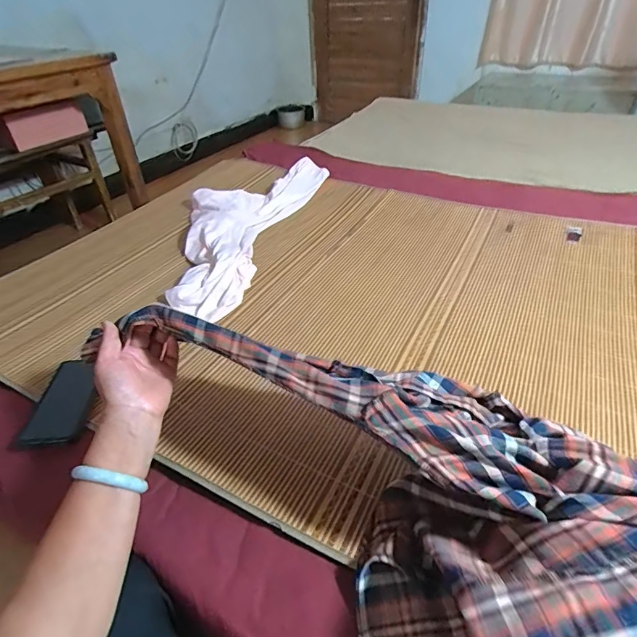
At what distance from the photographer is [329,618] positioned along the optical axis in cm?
40.5

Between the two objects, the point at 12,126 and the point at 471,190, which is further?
the point at 12,126

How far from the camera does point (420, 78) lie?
2.454 meters

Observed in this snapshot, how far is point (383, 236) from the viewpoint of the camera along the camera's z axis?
103.6 cm

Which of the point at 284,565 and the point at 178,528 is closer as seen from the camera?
the point at 284,565

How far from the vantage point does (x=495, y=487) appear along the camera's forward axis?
36.3 centimetres

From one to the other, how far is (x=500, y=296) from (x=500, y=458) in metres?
0.535

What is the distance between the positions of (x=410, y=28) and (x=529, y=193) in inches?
65.52

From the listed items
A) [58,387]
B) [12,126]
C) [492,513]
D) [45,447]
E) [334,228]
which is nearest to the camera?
[492,513]

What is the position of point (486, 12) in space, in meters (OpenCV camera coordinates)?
(0.895, -1.637, 2.245)

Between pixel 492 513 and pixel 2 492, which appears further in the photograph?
pixel 2 492

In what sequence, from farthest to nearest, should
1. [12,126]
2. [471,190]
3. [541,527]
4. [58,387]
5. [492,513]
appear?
1. [12,126]
2. [471,190]
3. [58,387]
4. [492,513]
5. [541,527]

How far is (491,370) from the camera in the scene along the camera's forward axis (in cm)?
71.2

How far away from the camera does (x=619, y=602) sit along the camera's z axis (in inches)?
11.82

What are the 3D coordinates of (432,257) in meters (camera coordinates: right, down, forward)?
(0.258, -0.139, 0.948)

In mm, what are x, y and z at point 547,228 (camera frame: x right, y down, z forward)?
(549, -217, 1007)

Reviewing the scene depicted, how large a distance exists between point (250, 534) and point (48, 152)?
1.804 m

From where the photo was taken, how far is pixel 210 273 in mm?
806

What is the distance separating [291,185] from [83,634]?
105.6cm

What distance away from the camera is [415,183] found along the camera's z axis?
1.238 m

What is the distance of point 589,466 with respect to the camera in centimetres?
36.2

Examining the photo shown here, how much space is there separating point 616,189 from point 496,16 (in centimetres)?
159.0

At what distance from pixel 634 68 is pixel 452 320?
2284 millimetres
